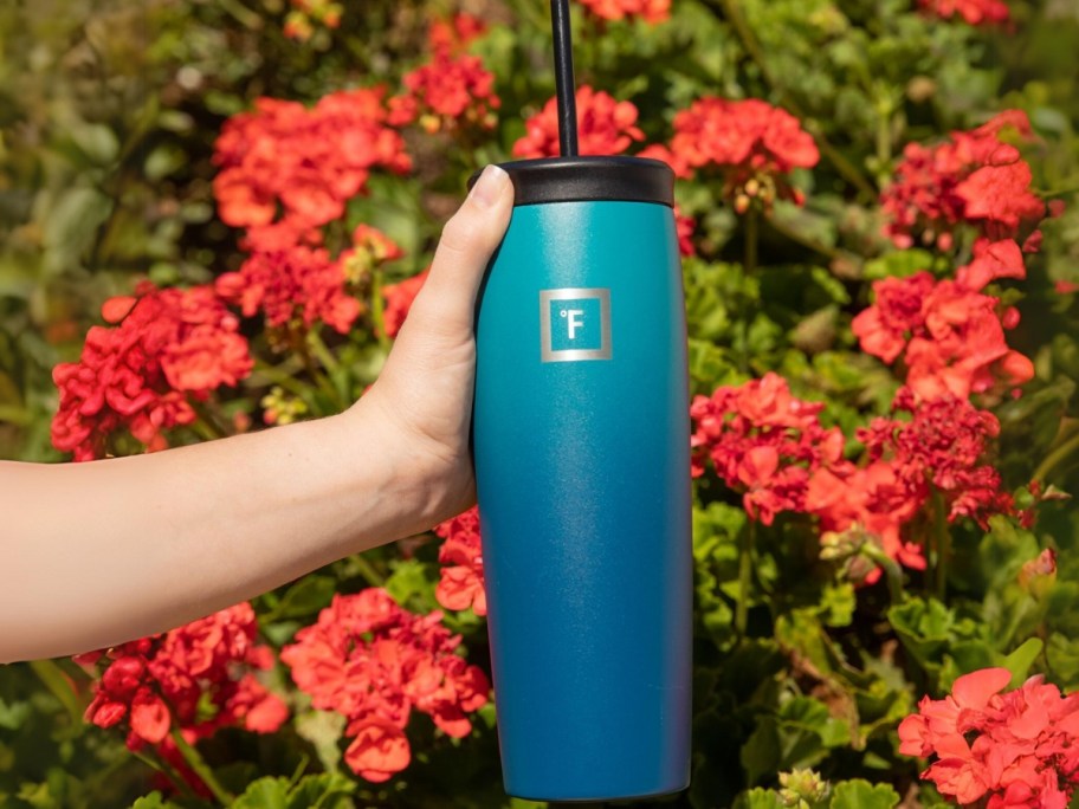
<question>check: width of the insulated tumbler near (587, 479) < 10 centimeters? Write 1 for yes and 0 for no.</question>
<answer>1</answer>
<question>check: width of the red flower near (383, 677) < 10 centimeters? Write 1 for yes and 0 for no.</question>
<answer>1</answer>
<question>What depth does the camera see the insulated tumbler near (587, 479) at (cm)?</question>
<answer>70.6 centimeters</answer>
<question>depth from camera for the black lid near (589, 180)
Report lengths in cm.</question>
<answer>70.0 centimeters</answer>
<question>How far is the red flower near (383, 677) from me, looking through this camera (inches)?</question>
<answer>32.1 inches</answer>
